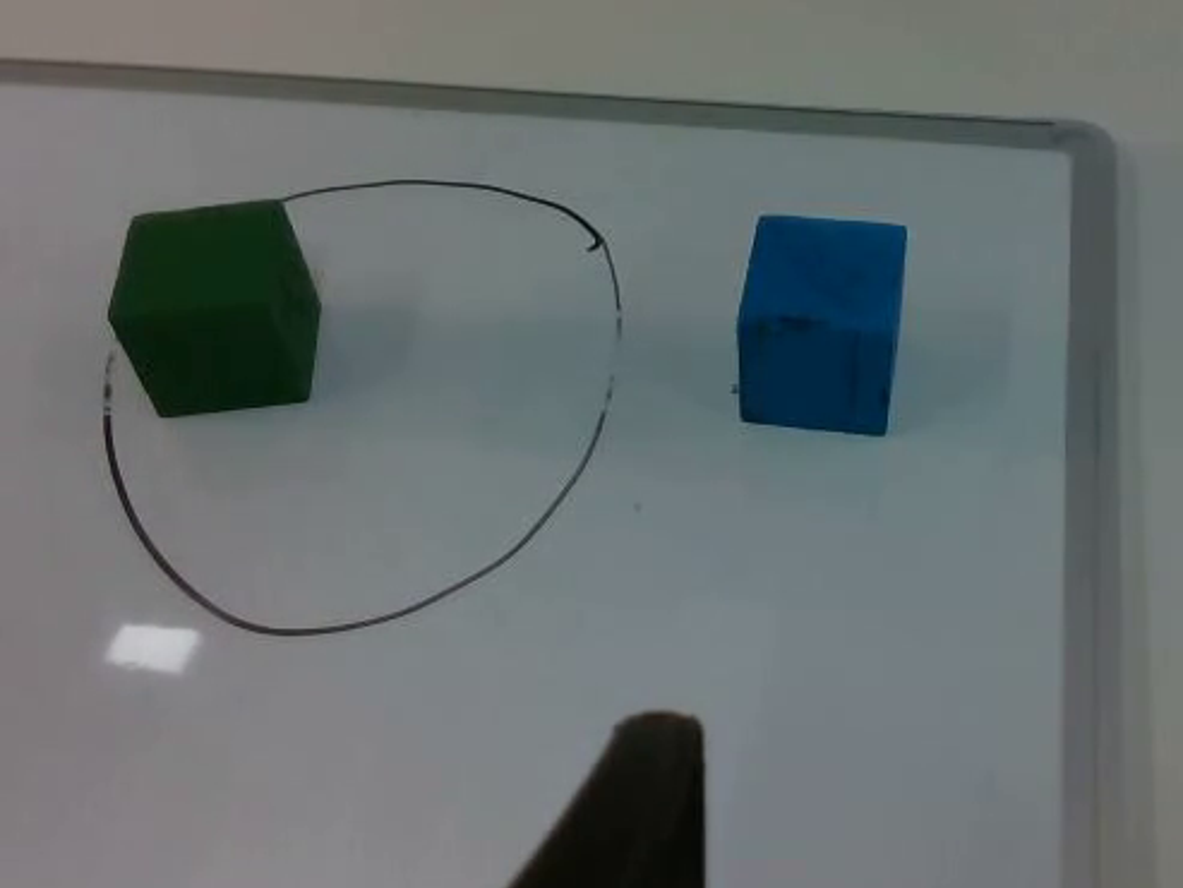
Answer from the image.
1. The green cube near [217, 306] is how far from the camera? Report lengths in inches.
The green cube near [217, 306] sits about 18.0 inches away.
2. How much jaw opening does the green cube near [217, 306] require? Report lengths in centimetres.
Around 7.1 centimetres, I'd say.
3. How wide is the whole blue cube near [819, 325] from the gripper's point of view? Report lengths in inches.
Something like 1.9 inches.
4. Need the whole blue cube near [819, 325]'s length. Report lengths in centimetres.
6.8 centimetres end to end.
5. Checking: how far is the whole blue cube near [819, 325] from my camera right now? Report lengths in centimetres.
The whole blue cube near [819, 325] sits about 44.1 centimetres away.
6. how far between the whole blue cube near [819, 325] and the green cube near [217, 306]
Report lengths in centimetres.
Estimated: 18.7 centimetres.
